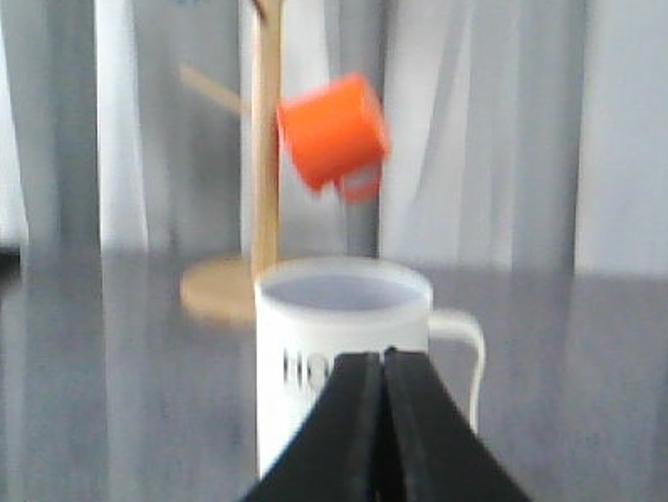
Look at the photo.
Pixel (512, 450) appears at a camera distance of 44 cm.
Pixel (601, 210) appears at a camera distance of 74 cm.
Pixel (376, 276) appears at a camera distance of 42 cm.
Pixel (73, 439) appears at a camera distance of 45 cm.
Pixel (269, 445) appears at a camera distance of 38 cm.
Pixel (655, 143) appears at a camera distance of 71 cm.
